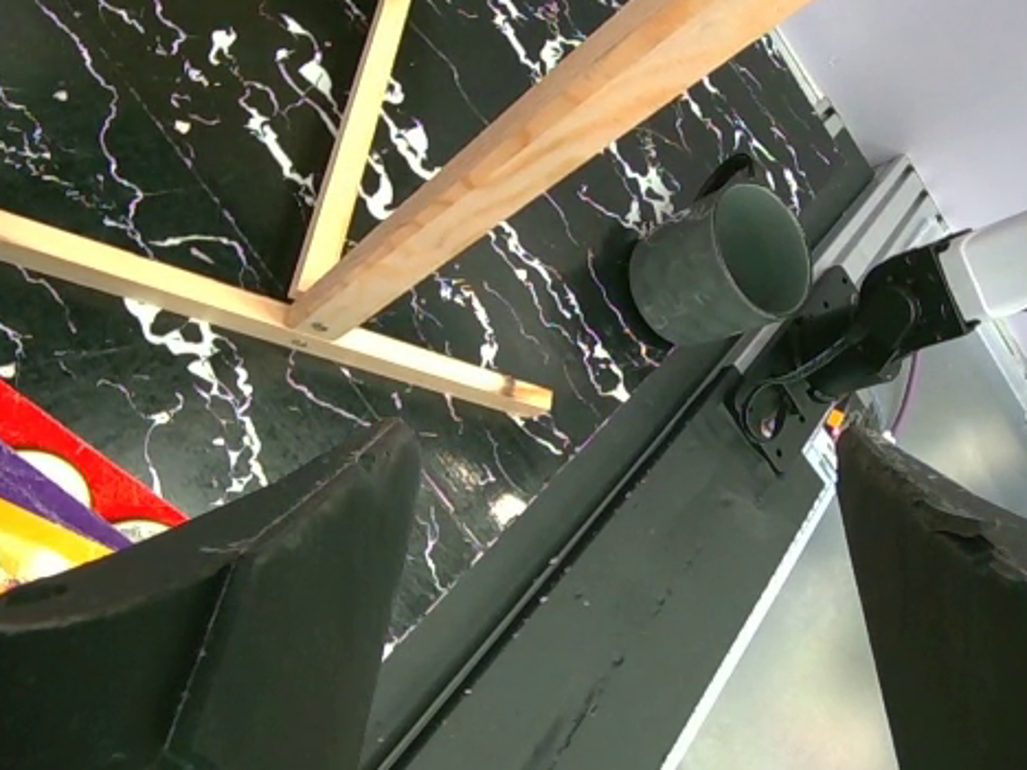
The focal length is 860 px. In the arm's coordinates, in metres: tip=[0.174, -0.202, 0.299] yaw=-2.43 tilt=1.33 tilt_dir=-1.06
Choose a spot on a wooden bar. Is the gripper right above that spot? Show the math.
Wooden bar: pixel (12, 238)
Where the gripper would land: (195, 569)
Offset right in the image ≈ -0.095 m
Offset up in the image ≈ 0.115 m
Image right, in the arm's axes = (cos(yaw), sin(yaw)) = (cos(-2.43), sin(-2.43)) = (-0.757, -0.653)
Image up, in the arm's axes = (-sin(yaw), cos(yaw)) = (0.653, -0.757)
Move = offset right × image right + offset up × image up = -0.095 × (-0.757, -0.653) + 0.115 × (0.653, -0.757) = (0.147, -0.025) m
New position = tip + move = (0.174, -0.202) + (0.147, -0.025) = (0.321, -0.227) m
Length of the move = √(0.147² + (-0.025)²) = 0.149 m
Lined up (within 0.02 m)? 0.149 ≥ 0.02, so no
